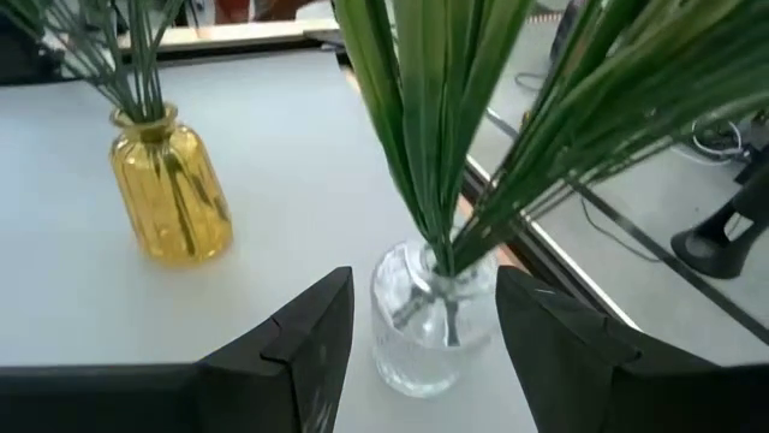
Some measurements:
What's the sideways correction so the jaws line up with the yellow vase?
Left 0.154 meters.
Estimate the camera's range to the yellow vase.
0.241 meters.
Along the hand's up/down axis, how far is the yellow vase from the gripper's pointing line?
Up 0.007 meters.
